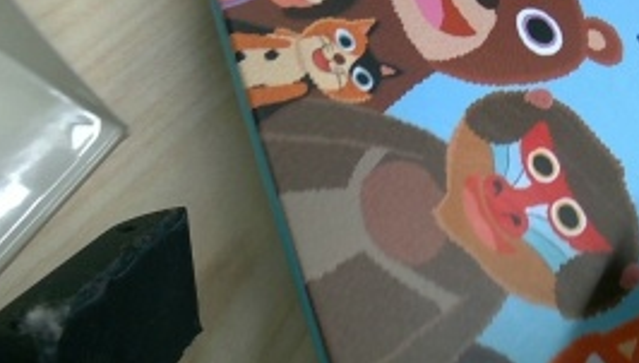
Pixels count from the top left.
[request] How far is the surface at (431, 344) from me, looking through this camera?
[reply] Seen from the camera, the surface at (431, 344) lies at a depth of 2.8 inches.
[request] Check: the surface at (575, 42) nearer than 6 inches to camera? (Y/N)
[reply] Y.
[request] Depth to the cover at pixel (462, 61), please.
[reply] Looking through the camera, the cover at pixel (462, 61) is about 3.6 inches away.
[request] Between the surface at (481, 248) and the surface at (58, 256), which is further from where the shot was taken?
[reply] Of the pair the surface at (58, 256) and the surface at (481, 248), the one farther out is the surface at (58, 256).
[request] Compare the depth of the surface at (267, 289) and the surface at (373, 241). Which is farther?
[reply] Of the surface at (267, 289) and the surface at (373, 241), the camera is farther from the surface at (267, 289).
